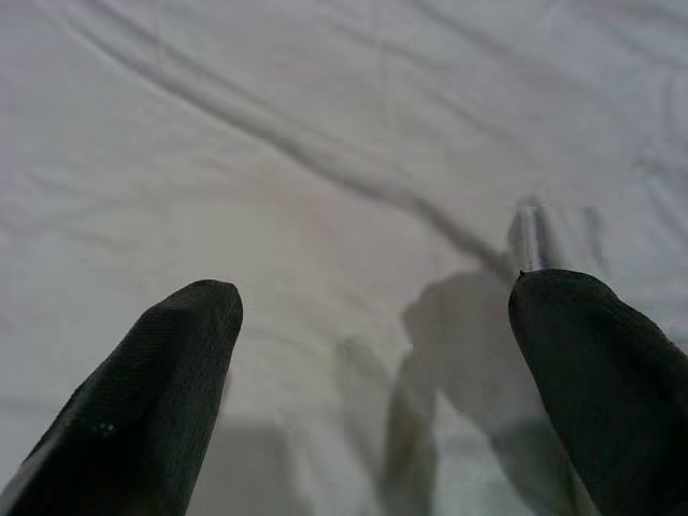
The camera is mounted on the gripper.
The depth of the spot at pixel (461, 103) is 0.197 m.
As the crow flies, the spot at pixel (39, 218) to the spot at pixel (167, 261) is 0.056 m.
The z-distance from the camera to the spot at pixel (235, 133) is 0.190 m.
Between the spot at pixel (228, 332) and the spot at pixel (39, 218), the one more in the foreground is the spot at pixel (228, 332).
